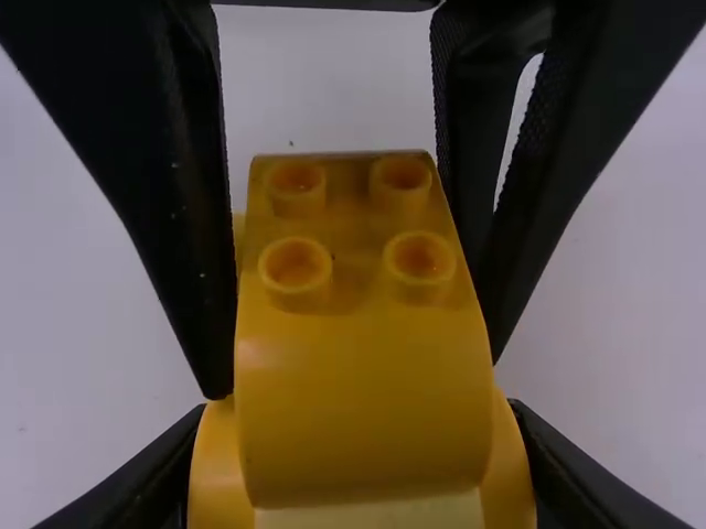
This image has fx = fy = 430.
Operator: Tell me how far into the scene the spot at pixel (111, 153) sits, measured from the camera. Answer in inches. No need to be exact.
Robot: Maybe 2 in.
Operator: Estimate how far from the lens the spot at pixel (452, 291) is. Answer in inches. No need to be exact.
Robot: 2 in.
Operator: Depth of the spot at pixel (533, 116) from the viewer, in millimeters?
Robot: The camera is 62 mm from the spot at pixel (533, 116).
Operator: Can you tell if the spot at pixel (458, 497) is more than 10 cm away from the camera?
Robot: no
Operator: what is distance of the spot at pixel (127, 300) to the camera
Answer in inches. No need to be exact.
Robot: About 5 in.
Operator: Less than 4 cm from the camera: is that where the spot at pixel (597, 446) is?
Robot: no
